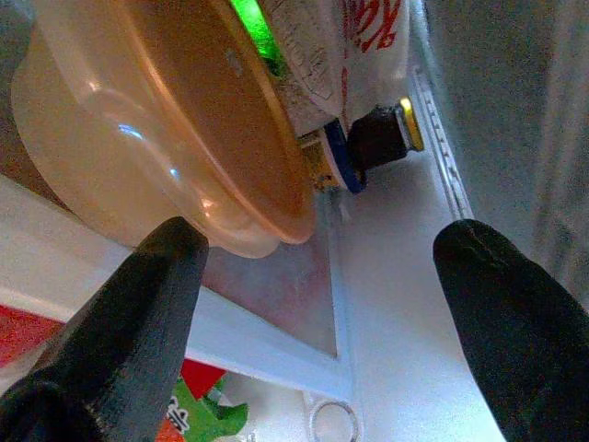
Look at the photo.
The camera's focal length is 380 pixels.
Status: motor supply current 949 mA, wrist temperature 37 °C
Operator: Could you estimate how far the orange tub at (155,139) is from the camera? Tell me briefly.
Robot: The orange tub at (155,139) sits about 8.9 cm away.
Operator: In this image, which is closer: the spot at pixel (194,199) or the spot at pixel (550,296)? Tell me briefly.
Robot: The spot at pixel (550,296).
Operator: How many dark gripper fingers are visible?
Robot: There are two dark gripper fingers.
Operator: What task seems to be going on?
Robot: Reaching into a fridge or shelf
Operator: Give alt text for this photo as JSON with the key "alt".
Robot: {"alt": "Tilted view between two dark gripper fingers of orange-tinted bowls or tubs on a shelf, with other packaged items nearby"}
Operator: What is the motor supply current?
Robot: 949 mA
